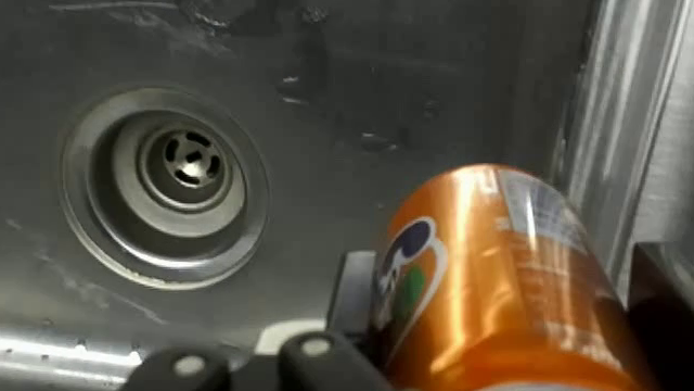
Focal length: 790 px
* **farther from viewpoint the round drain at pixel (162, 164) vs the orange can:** round drain
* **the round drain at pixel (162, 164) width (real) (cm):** 10.9
